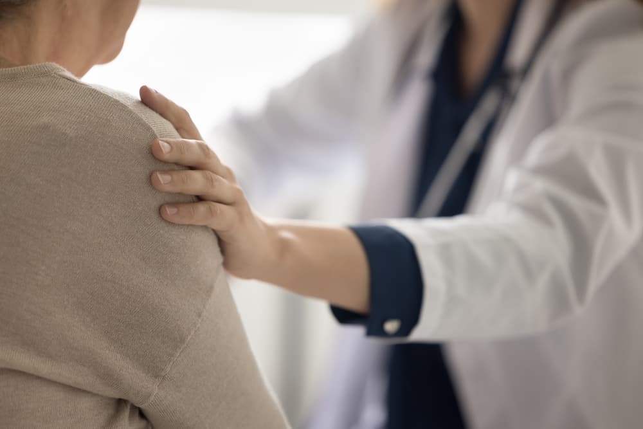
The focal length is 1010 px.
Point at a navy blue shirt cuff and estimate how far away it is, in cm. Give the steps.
Position in the image: (388, 284)
Opposite edges: (388, 226), (388, 337)
Span in the image = 337 - 226 = 111 px
Real span ≈ 8.3 cm
Depth = focal length * real span / span in the image = 1010 * 8.3 / 111 = 75.5 cm
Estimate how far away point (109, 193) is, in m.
0.590
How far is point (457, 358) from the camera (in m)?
0.942
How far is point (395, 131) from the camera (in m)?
1.116
